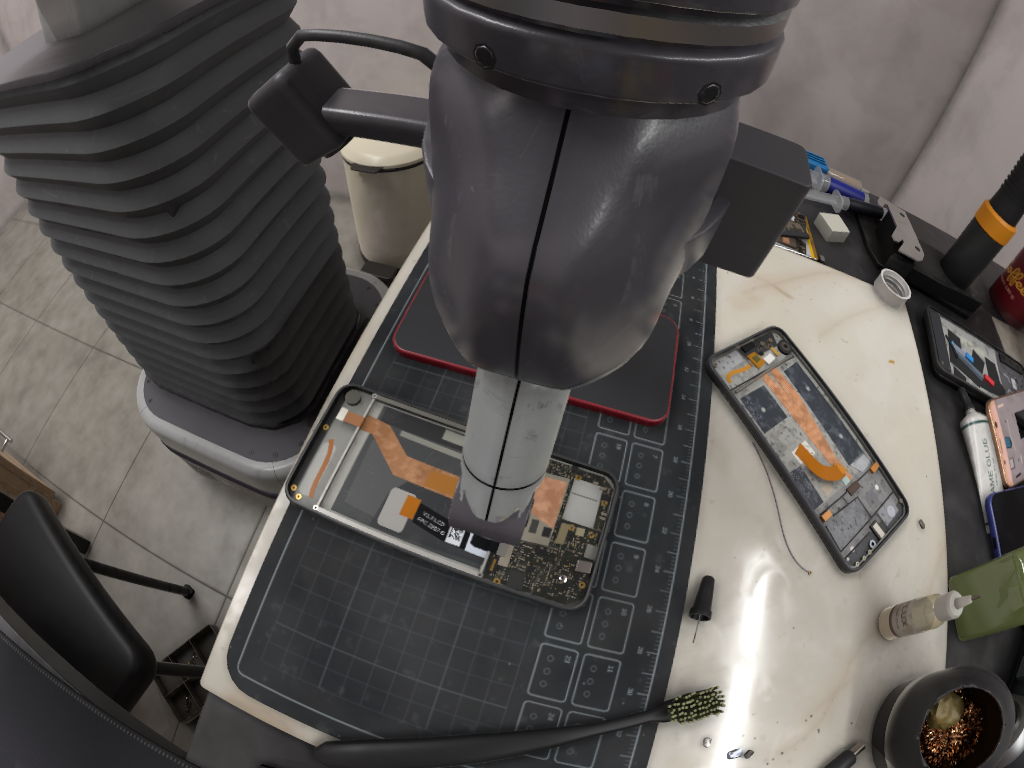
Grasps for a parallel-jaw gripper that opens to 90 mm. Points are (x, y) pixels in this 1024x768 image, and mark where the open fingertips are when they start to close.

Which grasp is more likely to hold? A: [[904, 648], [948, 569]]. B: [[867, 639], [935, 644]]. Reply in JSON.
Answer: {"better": "A", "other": "slips"}

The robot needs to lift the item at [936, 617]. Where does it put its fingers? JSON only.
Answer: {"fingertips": [[927, 559], [932, 664]]}

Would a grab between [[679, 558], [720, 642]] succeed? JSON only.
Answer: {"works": false, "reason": "slips"}

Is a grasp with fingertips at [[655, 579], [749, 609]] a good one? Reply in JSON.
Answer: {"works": true}

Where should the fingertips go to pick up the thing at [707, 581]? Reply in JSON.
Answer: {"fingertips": [[654, 595], [742, 604]]}

